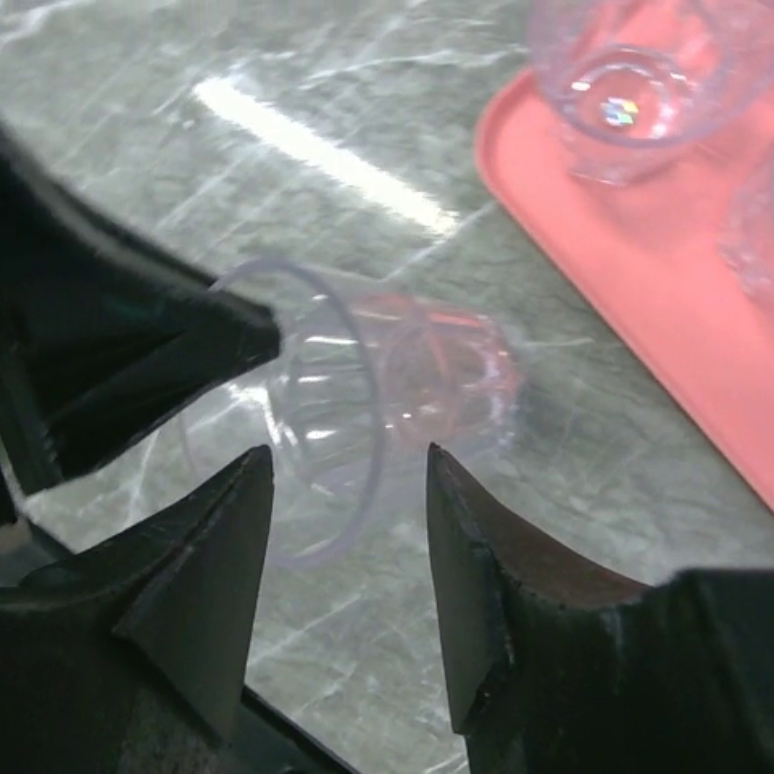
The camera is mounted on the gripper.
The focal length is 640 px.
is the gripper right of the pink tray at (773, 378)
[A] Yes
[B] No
[B] No
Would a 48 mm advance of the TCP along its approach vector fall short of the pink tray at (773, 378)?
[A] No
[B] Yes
[B] Yes
